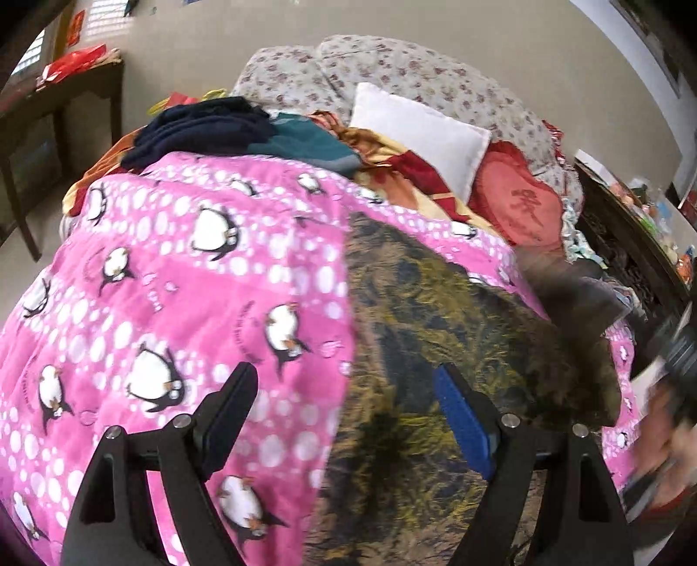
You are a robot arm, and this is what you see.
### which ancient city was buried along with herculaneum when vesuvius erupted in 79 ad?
pompeii

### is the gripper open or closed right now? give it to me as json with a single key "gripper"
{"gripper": "open"}

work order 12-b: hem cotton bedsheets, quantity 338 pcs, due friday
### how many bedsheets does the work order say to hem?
338 pcs

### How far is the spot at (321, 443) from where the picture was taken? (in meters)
0.166 m

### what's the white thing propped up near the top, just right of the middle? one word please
pillow

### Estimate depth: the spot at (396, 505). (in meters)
0.145 m

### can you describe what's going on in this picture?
a gripper is held over a bed covered with a pink, white-spotted penguin blanket, and a dark mottled cloth is laid out on top of it. folded fabrics and pillows are piled toward the back, near a floral-patterned headboard or sofa back. there's a small table at the left, and a blurry hand shows at the right edge.

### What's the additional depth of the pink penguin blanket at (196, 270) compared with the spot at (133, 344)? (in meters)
0.053 m

